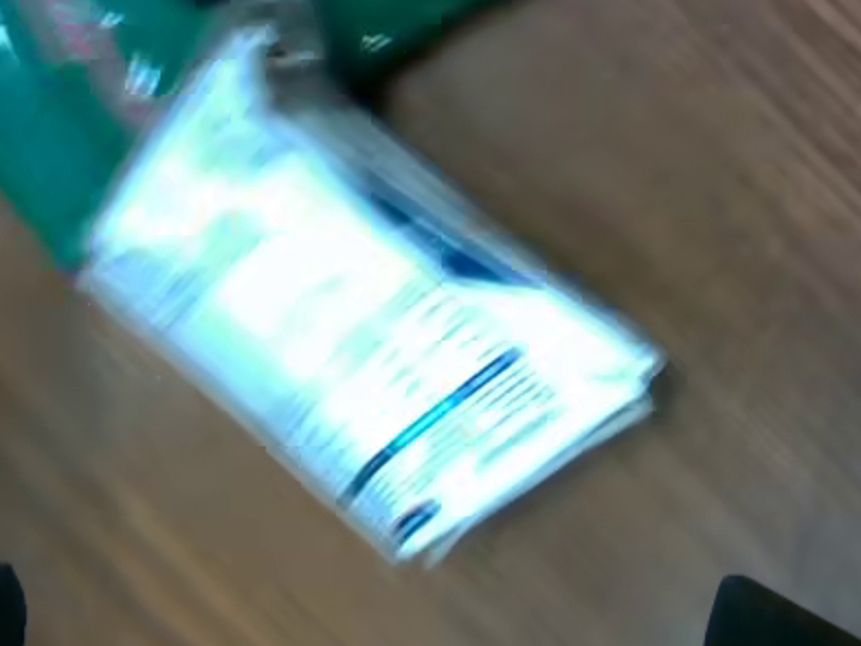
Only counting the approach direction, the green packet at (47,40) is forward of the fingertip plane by 0.112 meters.
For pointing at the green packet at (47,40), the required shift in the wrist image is up.
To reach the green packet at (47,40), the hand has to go left.
